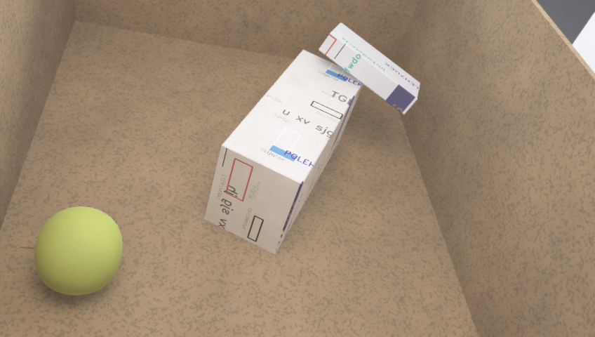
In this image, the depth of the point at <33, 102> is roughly 48.5 cm.
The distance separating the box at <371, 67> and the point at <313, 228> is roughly 16.0 cm.
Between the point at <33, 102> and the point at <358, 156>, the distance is 32.1 cm.
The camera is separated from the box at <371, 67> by 52.6 cm.
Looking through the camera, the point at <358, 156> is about 60.6 cm away.
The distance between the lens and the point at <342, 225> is 52.6 cm.
